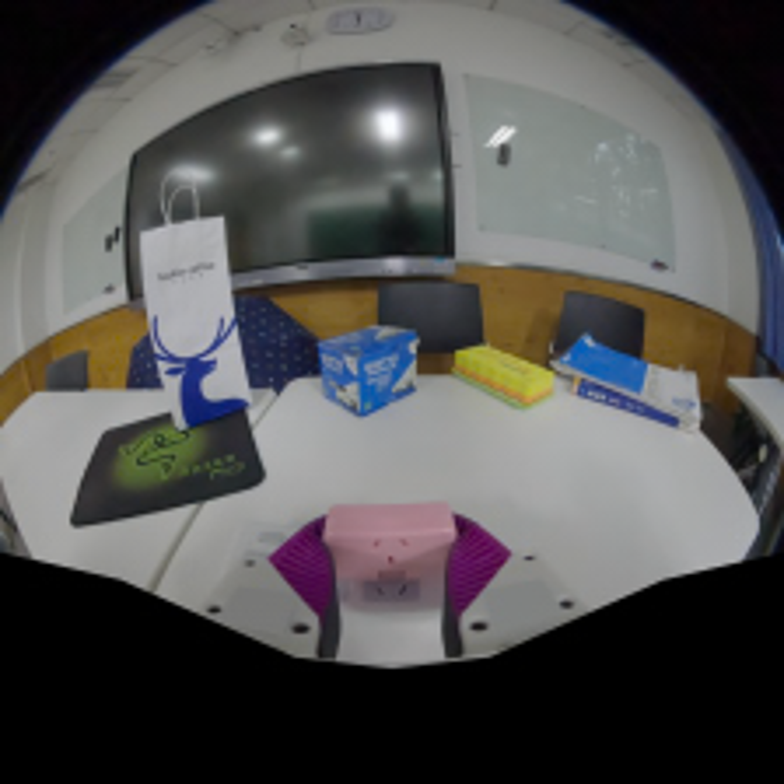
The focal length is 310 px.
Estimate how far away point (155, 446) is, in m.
0.33
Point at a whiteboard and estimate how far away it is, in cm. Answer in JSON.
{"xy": [575, 176], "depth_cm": 105.8}
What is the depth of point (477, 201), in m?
1.20
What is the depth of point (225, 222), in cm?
111.5
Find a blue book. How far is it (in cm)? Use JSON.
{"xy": [582, 386], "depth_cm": 43.0}
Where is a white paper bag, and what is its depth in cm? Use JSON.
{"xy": [190, 320], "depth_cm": 33.4}
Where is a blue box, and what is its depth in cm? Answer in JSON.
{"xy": [362, 372], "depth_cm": 38.1}
